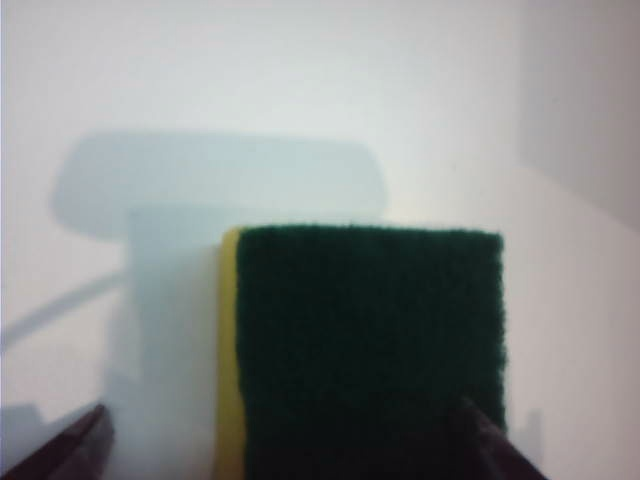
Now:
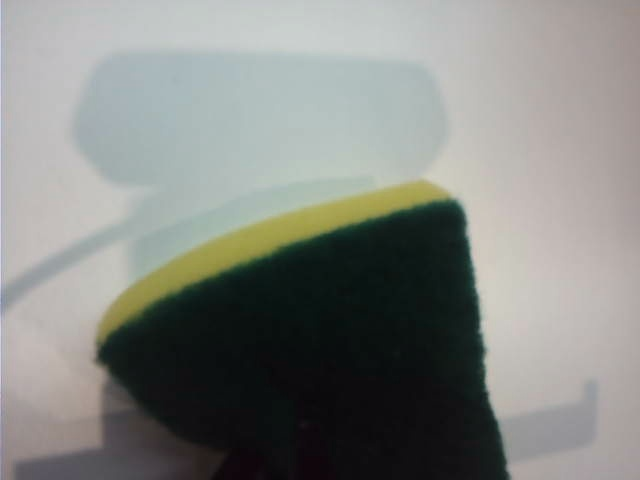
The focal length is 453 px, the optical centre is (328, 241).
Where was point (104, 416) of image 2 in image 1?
out of view
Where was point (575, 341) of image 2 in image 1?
out of view
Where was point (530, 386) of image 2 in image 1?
out of view
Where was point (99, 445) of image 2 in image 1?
out of view
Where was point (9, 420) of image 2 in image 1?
out of view
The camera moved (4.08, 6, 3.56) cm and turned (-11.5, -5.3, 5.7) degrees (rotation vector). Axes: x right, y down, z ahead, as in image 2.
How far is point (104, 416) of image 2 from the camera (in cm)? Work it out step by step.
In image 1: out of view, so can't triangulate
Estimated depth: about 9.5 cm
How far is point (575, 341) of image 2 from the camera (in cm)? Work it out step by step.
In image 1: out of view, so can't triangulate
Estimated depth: about 12.9 cm
